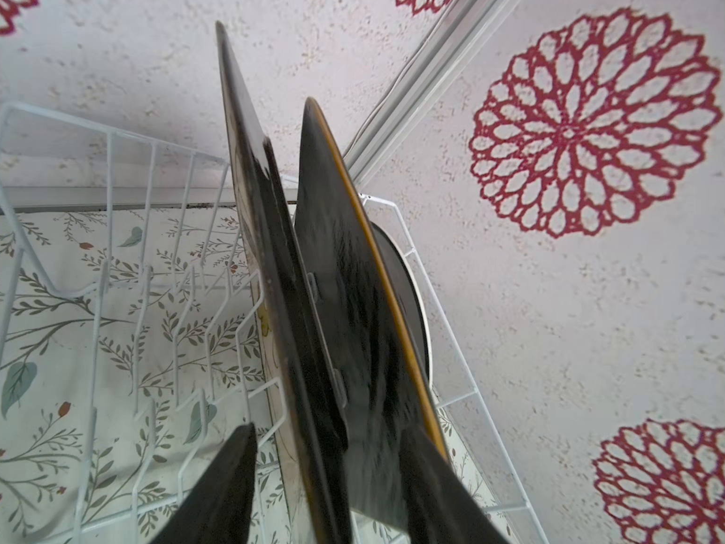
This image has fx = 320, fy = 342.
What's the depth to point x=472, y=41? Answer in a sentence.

In this image, the depth of point x=472, y=41 is roughly 39.3cm.

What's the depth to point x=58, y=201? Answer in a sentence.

In this image, the depth of point x=58, y=201 is roughly 25.7cm.

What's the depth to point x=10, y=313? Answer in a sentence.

In this image, the depth of point x=10, y=313 is roughly 19.4cm.

